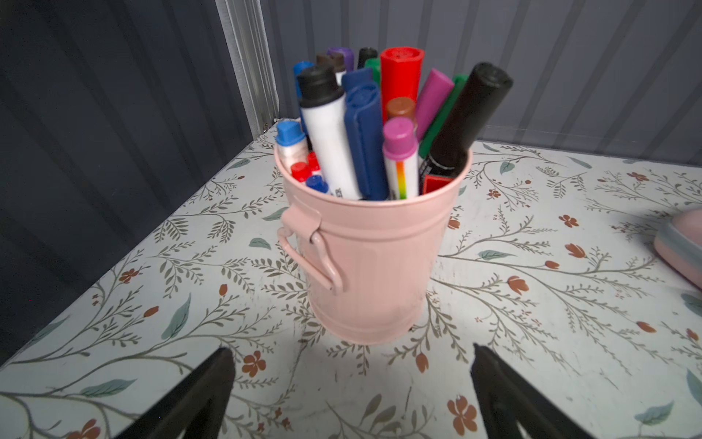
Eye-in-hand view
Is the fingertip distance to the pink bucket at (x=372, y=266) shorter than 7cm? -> yes
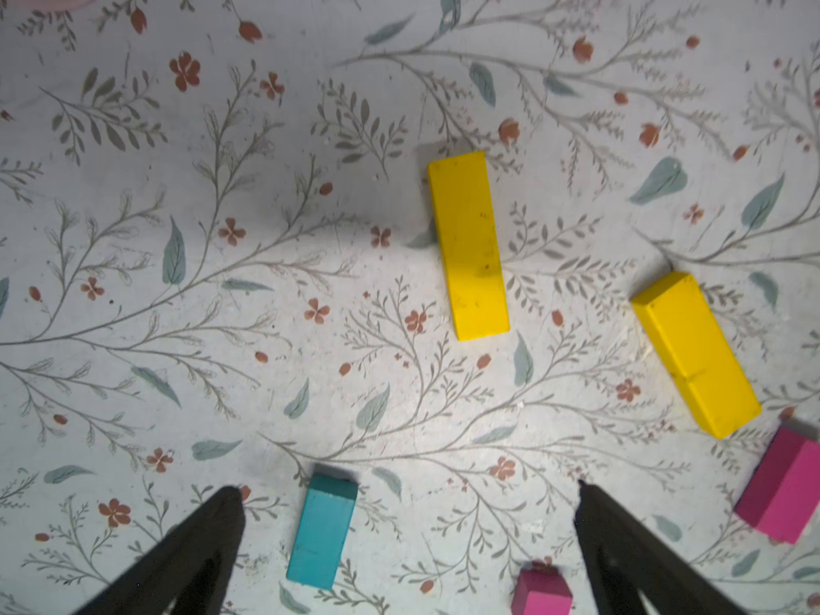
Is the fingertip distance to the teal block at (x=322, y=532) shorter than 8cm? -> no
